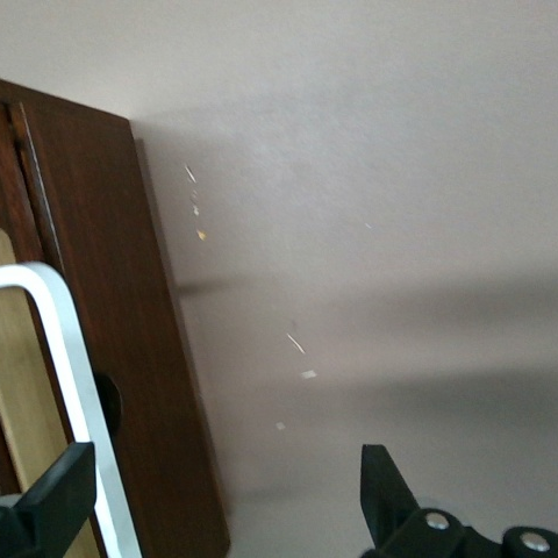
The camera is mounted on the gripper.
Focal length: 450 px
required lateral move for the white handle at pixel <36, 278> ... Left.
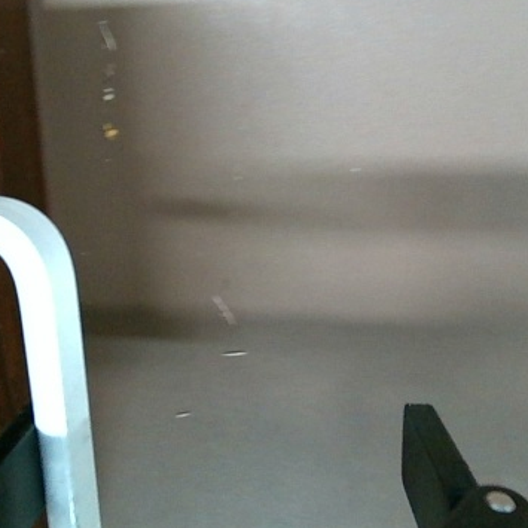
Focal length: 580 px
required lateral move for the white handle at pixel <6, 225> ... Left.
